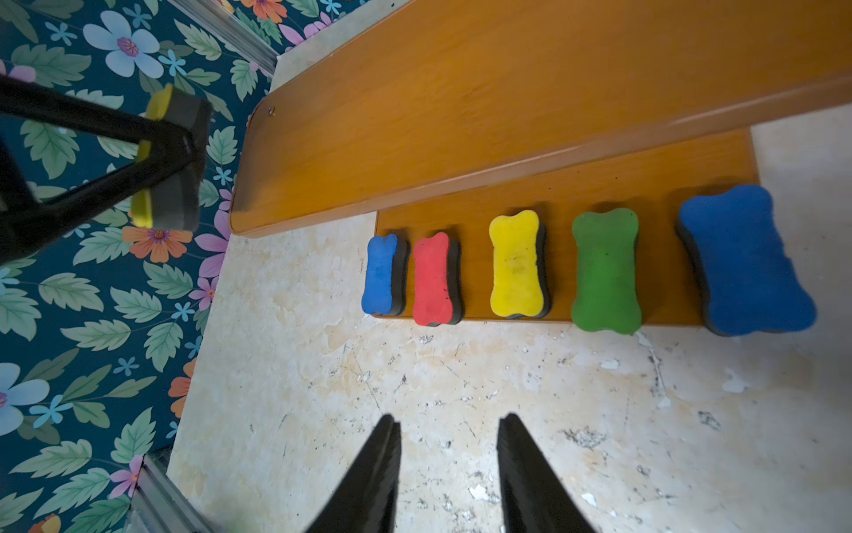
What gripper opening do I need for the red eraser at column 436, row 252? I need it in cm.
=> roughly 3.5 cm
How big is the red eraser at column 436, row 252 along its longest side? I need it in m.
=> roughly 0.069 m
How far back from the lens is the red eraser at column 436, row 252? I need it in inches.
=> roughly 9.8 in
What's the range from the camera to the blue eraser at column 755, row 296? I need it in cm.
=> roughly 14.3 cm
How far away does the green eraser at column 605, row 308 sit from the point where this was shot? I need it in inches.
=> roughly 6.9 in
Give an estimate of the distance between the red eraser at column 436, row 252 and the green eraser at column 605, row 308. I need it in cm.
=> roughly 12.7 cm
